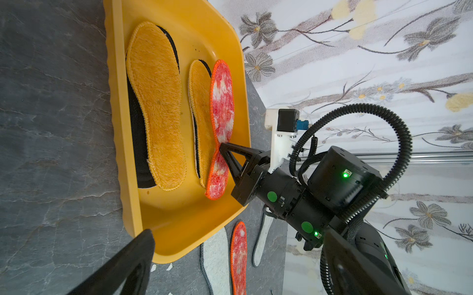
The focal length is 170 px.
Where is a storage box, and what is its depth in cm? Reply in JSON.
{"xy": [127, 152], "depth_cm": 16.2}
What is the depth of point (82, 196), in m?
0.183
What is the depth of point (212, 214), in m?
0.292
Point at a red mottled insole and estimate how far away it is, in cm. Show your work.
Position in the image: (222, 101)
Edges: (218, 197), (224, 61)
Size in pixels = sqrt((224 - 218)^2 + (197 - 61)^2) = 136 px
Actual size ≈ 23.3 cm
Distance = focal length * actual size / size in pixels = 170 * 23.3 / 136 = 29.1 cm
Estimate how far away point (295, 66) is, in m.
0.526
